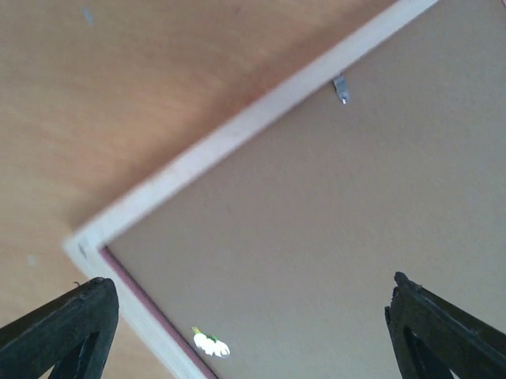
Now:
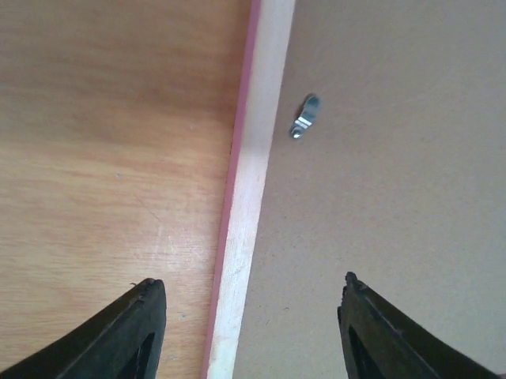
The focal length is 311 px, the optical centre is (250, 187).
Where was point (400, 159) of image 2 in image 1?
hidden
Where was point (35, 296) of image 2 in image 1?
out of view
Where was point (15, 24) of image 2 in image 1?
[178, 250]
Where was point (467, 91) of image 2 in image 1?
[488, 302]
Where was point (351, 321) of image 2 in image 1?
on the gripper
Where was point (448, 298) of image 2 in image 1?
out of view
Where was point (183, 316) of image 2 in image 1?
out of view
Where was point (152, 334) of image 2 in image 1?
on the gripper
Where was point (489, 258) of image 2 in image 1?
out of view
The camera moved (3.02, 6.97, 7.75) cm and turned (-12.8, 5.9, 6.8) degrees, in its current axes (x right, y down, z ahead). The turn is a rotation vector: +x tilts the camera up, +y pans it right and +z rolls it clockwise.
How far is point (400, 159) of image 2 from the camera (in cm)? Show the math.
In image 1: hidden, so can't triangulate
Depth by eye ~ 18.7 cm
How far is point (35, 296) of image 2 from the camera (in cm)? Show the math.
In image 1: out of view, so can't triangulate
Depth by eye ~ 15.9 cm
